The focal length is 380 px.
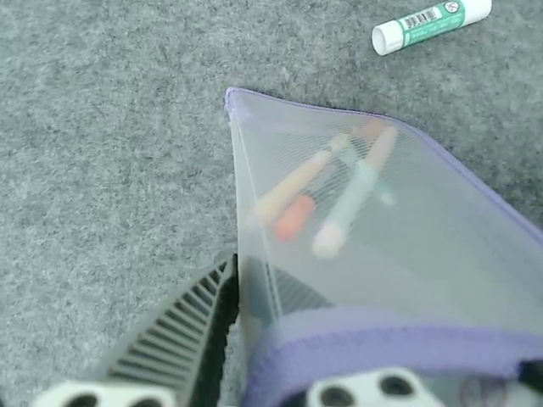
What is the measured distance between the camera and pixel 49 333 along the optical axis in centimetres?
24.8

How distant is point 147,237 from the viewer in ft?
0.842

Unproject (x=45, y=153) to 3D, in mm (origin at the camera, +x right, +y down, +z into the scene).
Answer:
(-150, -34, 258)

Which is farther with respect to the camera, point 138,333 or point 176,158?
point 176,158

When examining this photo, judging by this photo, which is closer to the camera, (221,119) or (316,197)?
(316,197)

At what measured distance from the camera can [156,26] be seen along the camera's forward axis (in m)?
0.269

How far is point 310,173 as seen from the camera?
22.2 cm

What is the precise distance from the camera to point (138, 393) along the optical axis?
0.075 metres

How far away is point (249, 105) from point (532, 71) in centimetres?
21.0

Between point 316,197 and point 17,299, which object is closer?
point 316,197

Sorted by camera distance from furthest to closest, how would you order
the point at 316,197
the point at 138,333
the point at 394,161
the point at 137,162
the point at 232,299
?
the point at 137,162 → the point at 394,161 → the point at 316,197 → the point at 232,299 → the point at 138,333

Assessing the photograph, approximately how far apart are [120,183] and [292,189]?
124 mm

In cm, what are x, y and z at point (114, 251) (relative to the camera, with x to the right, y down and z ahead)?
(-10.3, 3.1, 25.5)

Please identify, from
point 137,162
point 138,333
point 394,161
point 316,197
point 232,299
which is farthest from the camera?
point 137,162

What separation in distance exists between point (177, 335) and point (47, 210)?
0.206 m

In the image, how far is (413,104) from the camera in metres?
0.274

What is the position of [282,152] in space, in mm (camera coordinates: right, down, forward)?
(7, -31, 232)

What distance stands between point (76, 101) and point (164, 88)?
59 mm

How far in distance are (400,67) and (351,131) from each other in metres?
0.072

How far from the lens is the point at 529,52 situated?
281 millimetres

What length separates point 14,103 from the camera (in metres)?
0.259

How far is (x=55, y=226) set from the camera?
25.4cm

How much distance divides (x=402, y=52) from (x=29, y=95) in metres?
0.261
